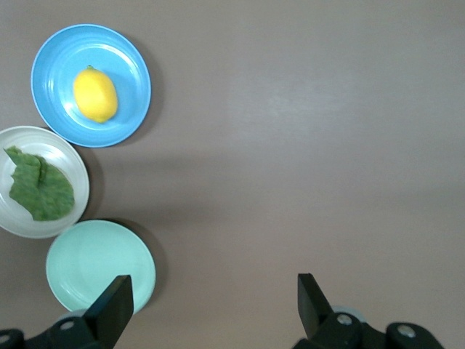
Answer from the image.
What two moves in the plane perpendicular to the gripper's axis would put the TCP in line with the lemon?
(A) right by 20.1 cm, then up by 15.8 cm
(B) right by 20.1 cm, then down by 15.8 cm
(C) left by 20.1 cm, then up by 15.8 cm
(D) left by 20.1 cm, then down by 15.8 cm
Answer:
C
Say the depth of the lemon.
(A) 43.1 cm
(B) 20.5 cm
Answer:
A
